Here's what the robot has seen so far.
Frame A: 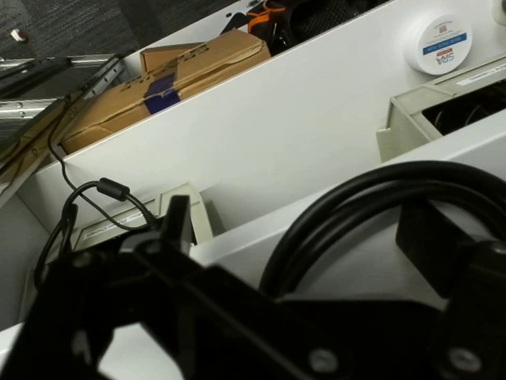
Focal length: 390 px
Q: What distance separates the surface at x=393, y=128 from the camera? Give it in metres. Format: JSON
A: {"estimate_m": 0.470}
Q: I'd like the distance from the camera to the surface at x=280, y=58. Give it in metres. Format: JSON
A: {"estimate_m": 0.445}
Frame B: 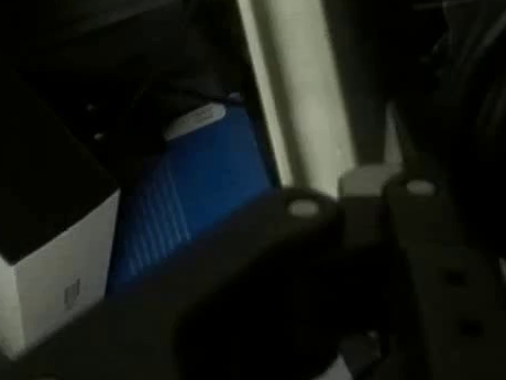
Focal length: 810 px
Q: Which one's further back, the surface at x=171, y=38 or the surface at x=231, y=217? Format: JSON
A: {"estimate": "surface at x=171, y=38"}
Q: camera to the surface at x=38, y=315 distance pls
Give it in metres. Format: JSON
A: {"estimate_m": 0.340}
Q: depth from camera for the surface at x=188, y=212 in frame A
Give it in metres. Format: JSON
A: {"estimate_m": 0.143}
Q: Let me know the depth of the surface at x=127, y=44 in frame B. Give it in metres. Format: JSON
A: {"estimate_m": 0.307}
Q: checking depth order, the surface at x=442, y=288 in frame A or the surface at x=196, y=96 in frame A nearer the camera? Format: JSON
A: {"estimate": "surface at x=442, y=288 in frame A"}
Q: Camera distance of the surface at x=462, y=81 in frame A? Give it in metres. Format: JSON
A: {"estimate_m": 0.425}
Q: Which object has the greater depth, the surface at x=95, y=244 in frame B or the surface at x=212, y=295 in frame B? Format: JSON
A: {"estimate": "surface at x=95, y=244 in frame B"}
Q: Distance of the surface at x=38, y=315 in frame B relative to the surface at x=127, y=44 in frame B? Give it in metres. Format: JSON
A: {"estimate_m": 0.117}
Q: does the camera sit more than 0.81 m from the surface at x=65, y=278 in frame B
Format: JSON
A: {"estimate": false}
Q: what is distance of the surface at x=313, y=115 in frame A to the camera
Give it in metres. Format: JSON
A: {"estimate_m": 0.478}
